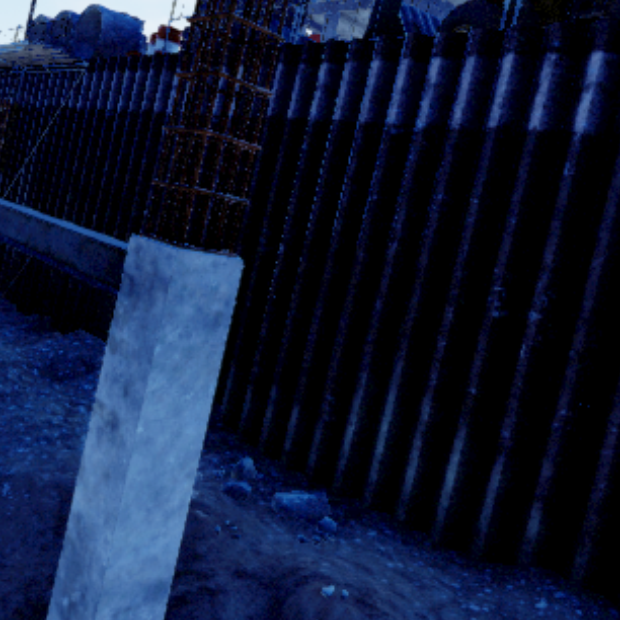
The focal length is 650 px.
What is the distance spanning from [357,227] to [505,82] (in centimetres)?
271

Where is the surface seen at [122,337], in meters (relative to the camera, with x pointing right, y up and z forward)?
(-1.36, -0.17, 4.62)

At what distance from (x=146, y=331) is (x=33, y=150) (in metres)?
14.1

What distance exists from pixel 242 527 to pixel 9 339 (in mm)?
8832

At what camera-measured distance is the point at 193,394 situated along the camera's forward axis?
15.4 ft

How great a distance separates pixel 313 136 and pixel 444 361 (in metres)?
3.94

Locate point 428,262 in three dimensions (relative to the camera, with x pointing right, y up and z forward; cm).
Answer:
(144, 65, 817)

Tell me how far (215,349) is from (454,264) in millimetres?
4106

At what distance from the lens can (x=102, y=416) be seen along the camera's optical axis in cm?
472

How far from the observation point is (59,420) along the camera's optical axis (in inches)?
395

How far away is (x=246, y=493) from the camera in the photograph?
329 inches

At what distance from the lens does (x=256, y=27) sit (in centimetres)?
428

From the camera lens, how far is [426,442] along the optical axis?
8.10 metres

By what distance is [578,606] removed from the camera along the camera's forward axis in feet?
21.5

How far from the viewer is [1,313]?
15.7 meters

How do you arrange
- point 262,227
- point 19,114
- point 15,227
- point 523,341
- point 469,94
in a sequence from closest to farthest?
point 15,227 → point 523,341 → point 469,94 → point 262,227 → point 19,114

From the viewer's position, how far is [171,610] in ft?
20.6

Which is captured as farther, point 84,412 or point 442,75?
point 84,412

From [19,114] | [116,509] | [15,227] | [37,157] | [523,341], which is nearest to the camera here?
[116,509]

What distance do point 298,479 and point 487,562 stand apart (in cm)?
272

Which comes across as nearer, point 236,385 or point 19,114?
point 236,385

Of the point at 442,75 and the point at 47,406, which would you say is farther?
the point at 47,406

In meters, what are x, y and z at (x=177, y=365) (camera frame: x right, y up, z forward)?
(-0.94, -0.36, 4.51)
